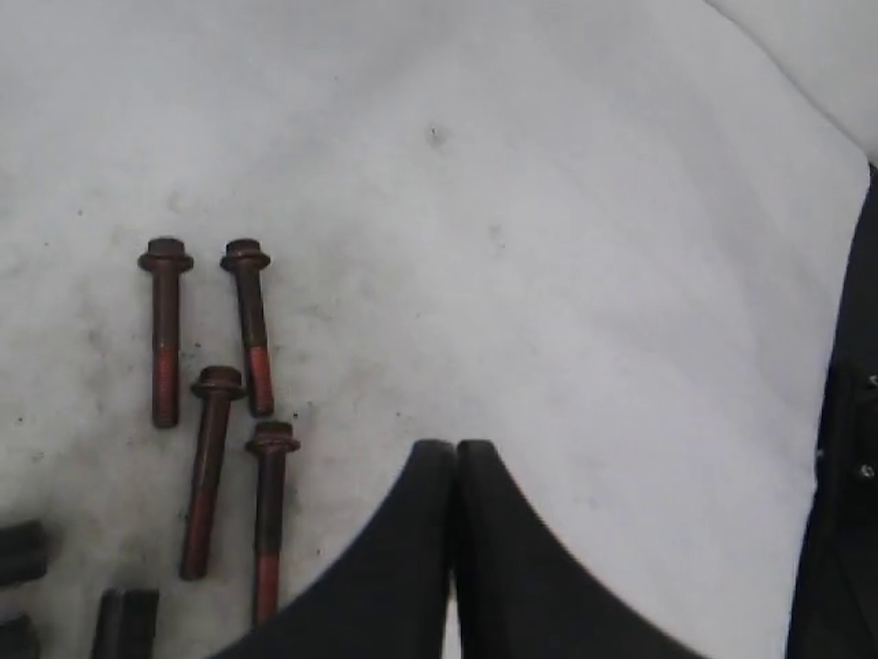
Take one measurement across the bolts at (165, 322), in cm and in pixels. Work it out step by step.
Real span ≈ 7.6 cm
Opposite edges: (165, 238), (165, 429)
Apparent span = 429 - 238 = 191 px
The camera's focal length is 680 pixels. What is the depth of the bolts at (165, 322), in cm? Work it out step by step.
Distance from the camera = focal length * real span / apparent span = 680 * 7.6 / 191 = 27.1 cm
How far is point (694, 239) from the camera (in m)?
0.433
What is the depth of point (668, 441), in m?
0.352
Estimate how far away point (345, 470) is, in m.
0.273
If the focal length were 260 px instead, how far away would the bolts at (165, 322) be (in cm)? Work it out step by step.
Distance from the camera = focal length * real span / apparent span = 260 * 7.6 / 191 = 10.3 cm
